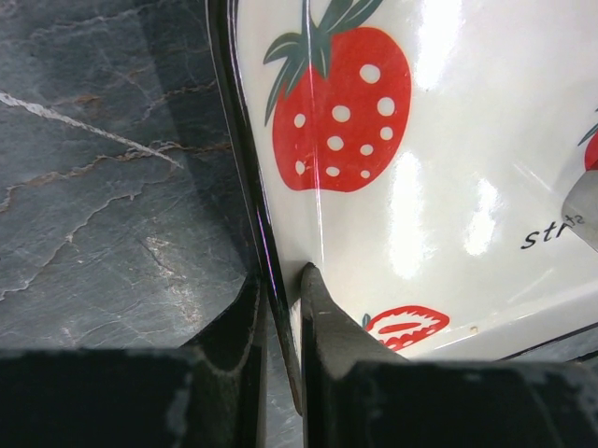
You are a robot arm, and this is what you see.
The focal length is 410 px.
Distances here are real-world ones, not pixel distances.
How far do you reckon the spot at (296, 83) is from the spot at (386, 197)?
5.6 cm
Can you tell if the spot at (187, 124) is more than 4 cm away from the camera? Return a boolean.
True
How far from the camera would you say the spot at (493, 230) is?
17.6 cm
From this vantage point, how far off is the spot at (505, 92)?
12.7 cm
